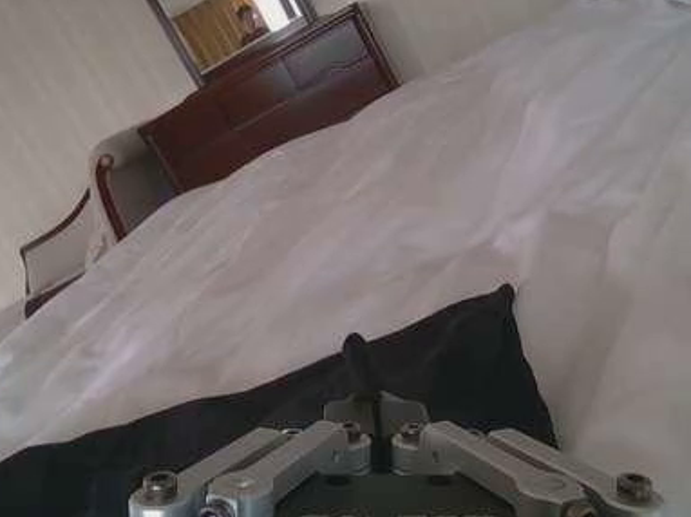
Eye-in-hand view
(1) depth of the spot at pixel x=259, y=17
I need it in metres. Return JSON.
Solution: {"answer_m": 3.488}
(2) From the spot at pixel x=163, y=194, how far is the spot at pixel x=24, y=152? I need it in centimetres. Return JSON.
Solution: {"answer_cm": 97.7}
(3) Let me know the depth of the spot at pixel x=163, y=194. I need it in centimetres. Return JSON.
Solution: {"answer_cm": 349.3}
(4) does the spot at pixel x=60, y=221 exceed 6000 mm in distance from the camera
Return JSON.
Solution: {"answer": false}
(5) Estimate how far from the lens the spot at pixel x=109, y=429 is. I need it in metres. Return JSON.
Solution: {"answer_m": 0.471}
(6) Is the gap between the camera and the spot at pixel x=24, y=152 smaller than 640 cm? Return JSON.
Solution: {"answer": true}
